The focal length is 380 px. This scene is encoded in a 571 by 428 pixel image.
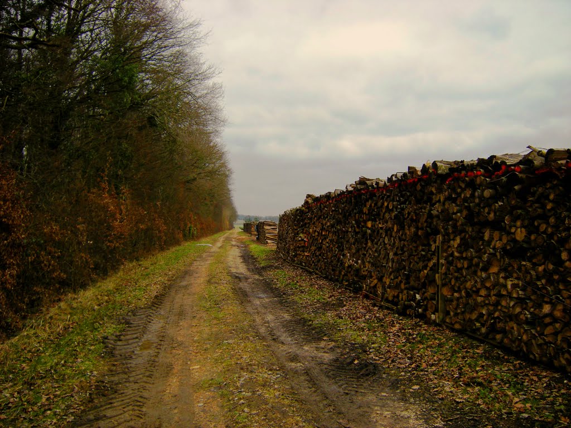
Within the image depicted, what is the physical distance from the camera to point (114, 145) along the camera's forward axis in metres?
15.2

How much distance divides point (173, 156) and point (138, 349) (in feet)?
59.9

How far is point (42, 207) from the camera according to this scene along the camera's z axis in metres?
8.96

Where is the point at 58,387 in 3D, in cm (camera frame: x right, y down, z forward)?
(-273, 209, 457)

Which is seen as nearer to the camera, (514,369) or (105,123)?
(514,369)

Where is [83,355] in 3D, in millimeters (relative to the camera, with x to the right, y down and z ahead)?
(-2975, 2094, 5605)

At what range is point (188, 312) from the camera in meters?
8.09

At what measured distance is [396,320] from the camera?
22.2 feet

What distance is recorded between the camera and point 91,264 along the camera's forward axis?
1138cm

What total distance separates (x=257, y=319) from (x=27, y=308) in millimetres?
4895

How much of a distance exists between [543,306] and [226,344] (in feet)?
14.1

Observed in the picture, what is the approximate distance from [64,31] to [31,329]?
8952mm

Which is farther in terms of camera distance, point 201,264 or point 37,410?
point 201,264

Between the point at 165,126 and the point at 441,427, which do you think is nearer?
the point at 441,427

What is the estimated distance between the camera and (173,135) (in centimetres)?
2072

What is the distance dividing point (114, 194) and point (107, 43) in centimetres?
538

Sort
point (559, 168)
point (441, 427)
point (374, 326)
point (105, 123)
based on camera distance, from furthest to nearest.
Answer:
point (105, 123) → point (374, 326) → point (559, 168) → point (441, 427)

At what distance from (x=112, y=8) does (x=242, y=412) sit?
12.8 meters

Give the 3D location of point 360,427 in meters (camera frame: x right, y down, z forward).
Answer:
(0.70, 1.98, 3.53)

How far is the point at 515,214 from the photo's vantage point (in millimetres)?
4707

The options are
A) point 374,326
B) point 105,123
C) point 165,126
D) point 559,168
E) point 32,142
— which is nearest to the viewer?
point 559,168

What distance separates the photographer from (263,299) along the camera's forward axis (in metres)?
9.51

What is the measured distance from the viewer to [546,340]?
4188mm
